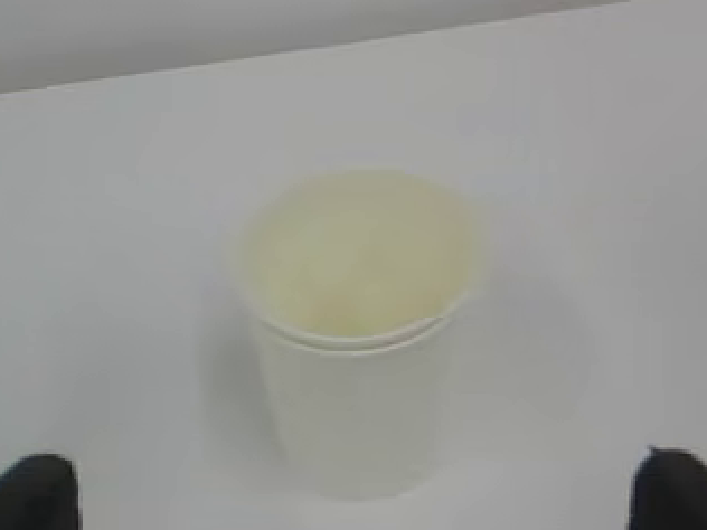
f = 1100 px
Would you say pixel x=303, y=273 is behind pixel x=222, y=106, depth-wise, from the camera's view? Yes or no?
No
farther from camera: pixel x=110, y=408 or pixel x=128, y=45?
Pixel x=128, y=45
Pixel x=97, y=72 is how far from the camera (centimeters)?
55.3 cm
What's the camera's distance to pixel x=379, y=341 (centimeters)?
28.4 cm
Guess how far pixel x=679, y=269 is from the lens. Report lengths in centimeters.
42.1 cm
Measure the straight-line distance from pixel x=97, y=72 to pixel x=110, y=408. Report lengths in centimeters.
23.3 cm
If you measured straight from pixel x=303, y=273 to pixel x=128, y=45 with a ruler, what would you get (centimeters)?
26.0 cm
